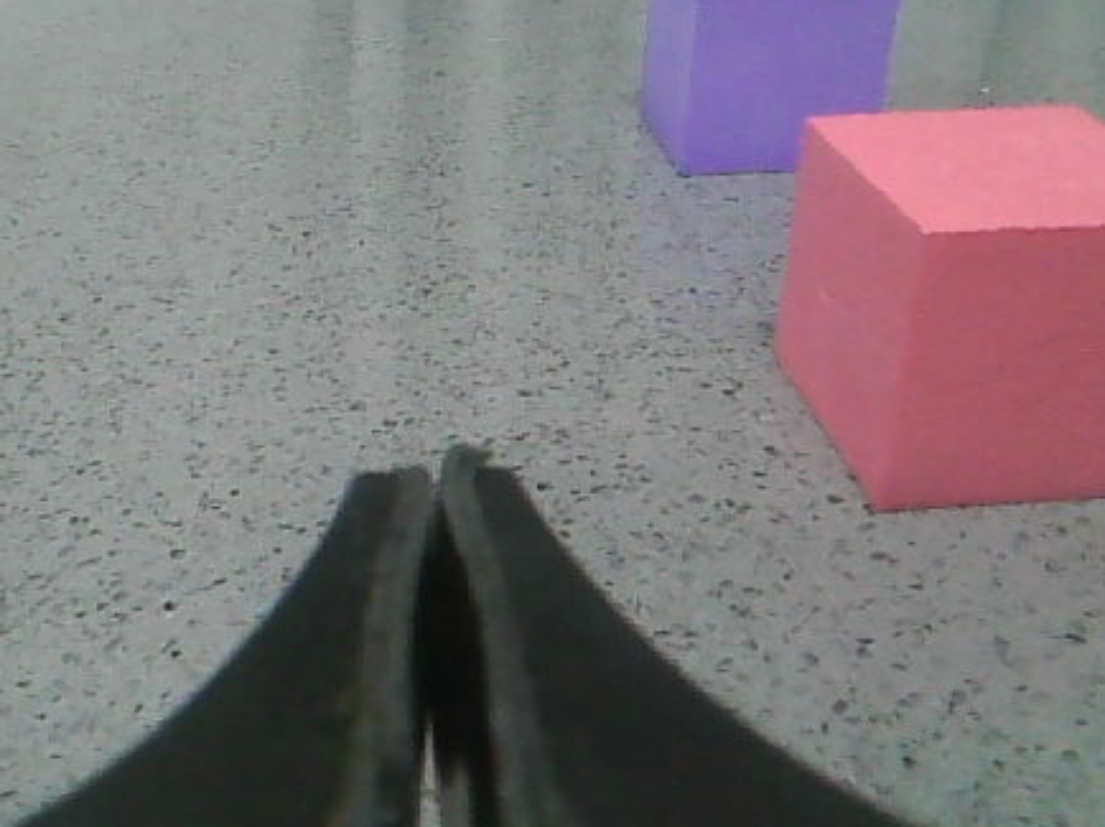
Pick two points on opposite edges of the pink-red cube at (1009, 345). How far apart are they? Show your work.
Actual size ≈ 8.2 cm
Edge pixels: (1009, 108), (1009, 500)
Apparent size = 500 - 108 = 392 px
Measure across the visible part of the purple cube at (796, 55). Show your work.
Actual size ≈ 7.8 cm
Edge pixels: (645, 55), (889, 55)
Apparent size = 889 - 645 = 244 px
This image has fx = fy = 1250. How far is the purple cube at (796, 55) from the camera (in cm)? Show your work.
Distance from the camera = focal length * actual size / apparent size = 1250 * 7.8 / 244 = 40.0 cm
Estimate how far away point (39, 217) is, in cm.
36.8
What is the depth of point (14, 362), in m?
0.293
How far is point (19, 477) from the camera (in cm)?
25.2
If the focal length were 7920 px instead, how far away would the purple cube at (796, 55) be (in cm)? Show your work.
Distance from the camera = focal length * actual size / apparent size = 7920 * 7.8 / 244 = 253.2 cm
